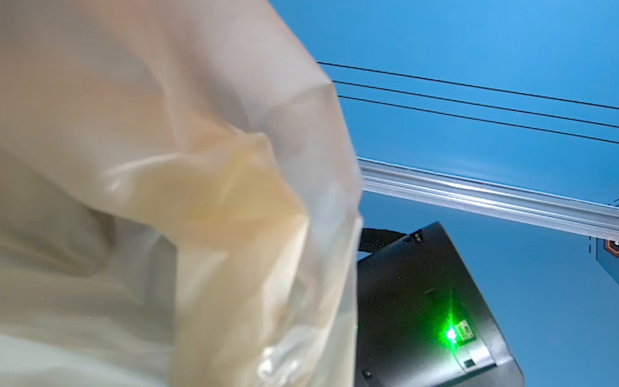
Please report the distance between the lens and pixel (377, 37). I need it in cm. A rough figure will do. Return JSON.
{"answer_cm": 58}
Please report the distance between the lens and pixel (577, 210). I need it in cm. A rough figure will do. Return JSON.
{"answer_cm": 85}
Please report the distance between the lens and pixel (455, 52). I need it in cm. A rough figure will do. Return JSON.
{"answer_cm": 58}
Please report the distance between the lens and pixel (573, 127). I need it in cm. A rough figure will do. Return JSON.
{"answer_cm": 67}
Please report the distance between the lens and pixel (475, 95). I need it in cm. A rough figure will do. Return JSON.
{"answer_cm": 65}
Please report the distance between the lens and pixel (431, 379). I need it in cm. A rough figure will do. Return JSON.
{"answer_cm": 16}
